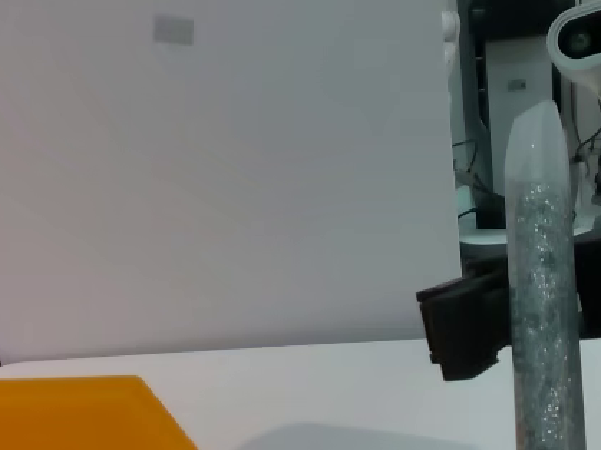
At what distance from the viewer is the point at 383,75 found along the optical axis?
66.1cm

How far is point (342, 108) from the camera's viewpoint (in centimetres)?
67.1

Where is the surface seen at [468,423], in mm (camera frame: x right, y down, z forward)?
(110, 131, 573)

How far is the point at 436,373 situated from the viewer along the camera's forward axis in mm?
641

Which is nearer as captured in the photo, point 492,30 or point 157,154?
point 157,154

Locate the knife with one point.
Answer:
(544, 337)

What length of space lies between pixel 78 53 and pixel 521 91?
1.90 m

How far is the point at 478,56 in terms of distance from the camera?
7.860 ft

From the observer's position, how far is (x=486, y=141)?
246.0 centimetres

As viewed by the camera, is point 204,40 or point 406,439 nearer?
point 406,439

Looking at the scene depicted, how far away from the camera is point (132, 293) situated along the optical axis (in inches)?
29.06

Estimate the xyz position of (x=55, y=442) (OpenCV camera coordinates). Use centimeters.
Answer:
(-12.0, 10.7, 44.1)

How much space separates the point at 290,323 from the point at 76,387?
31.5 cm

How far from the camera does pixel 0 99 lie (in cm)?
69.9

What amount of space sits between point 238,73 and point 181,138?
7.0cm

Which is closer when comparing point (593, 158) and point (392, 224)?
point (392, 224)

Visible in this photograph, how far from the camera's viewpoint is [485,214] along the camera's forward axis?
2.51 metres

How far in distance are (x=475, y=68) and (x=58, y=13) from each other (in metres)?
1.88
